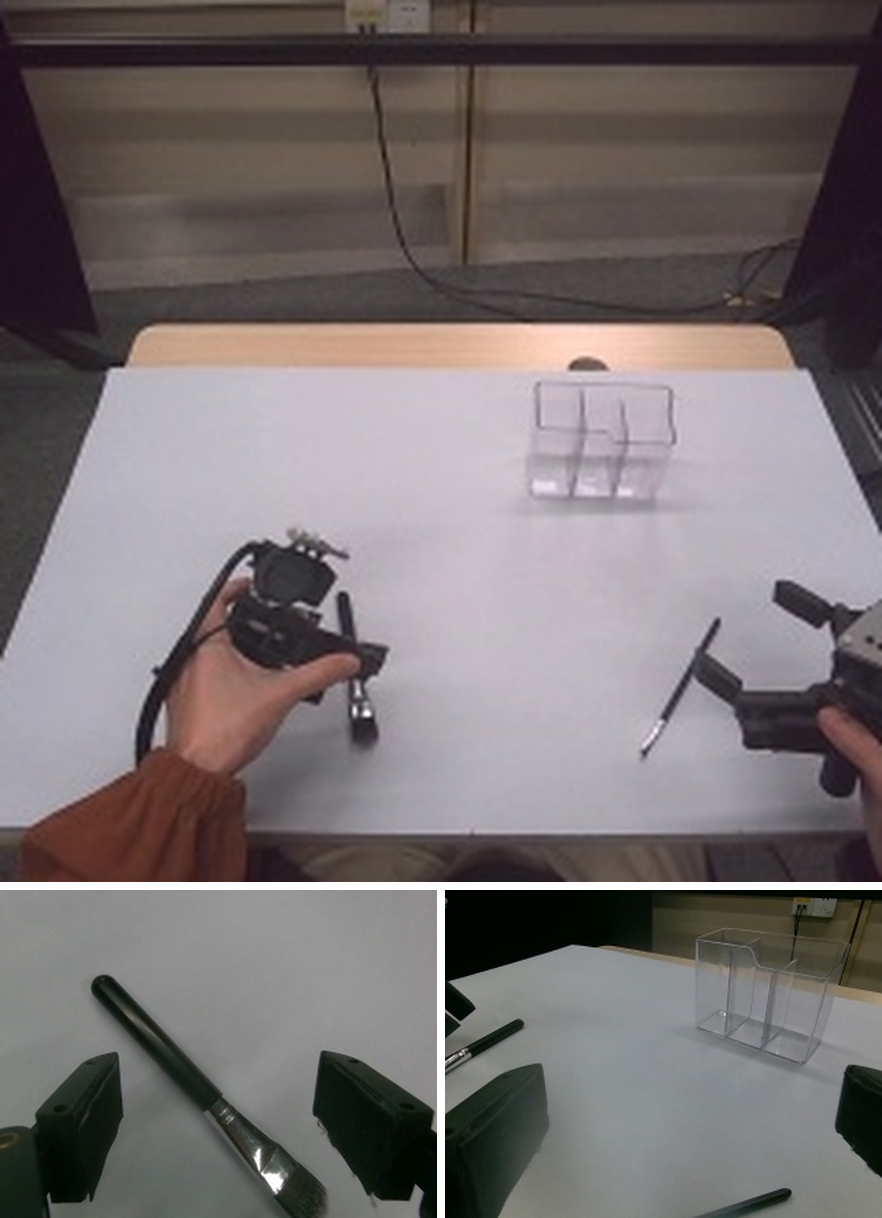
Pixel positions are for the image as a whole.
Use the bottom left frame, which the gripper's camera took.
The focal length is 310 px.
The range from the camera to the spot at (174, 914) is 15.4 cm.
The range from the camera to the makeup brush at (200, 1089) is 13.0 cm.
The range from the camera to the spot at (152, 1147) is 13.0 cm.
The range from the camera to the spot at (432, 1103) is 17.2 cm.
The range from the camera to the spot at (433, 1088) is 17.5 cm.
